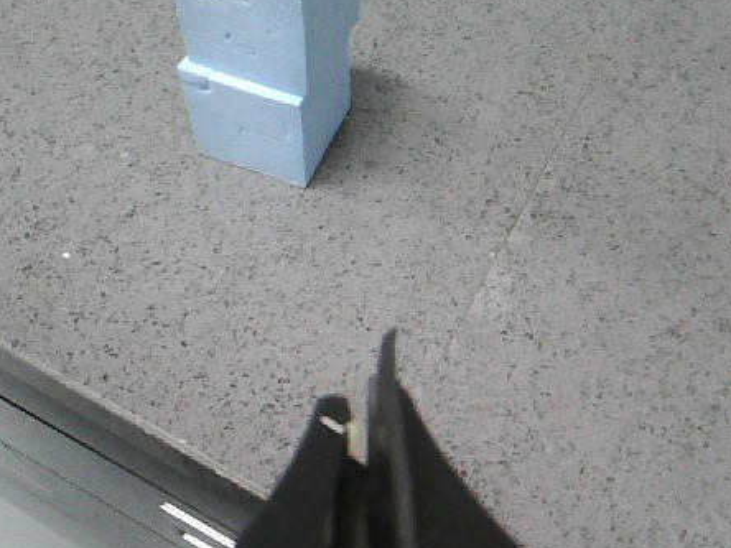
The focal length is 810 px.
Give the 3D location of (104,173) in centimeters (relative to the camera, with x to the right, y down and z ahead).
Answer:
(-13.1, -5.1, 40.5)

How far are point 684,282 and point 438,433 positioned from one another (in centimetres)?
13.7

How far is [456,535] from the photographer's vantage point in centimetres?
7.9

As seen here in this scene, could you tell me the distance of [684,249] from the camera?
0.387m

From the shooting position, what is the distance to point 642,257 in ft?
1.258

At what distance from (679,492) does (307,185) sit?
21.3 centimetres

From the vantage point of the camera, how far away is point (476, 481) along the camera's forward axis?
12.87 inches

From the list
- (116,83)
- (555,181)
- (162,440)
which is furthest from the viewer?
(116,83)

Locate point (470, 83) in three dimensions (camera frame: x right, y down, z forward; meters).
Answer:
(0.057, -0.105, 0.442)

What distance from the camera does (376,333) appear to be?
1.182ft

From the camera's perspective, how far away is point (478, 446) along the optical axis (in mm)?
334

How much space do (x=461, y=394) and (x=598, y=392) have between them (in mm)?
58

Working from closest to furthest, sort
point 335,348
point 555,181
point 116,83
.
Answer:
point 335,348
point 555,181
point 116,83

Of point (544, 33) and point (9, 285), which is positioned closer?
point (9, 285)

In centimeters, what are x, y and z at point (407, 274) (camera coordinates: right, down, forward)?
(1.9, 0.0, 37.6)

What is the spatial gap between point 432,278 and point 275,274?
0.072 meters

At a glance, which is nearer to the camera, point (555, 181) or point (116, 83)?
point (555, 181)

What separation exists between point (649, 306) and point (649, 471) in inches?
3.00

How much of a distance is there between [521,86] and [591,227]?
9.7cm

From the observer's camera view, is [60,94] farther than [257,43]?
Yes

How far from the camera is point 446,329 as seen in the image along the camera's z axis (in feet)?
1.187

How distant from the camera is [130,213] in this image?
39.2 centimetres

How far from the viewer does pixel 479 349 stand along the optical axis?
357 millimetres
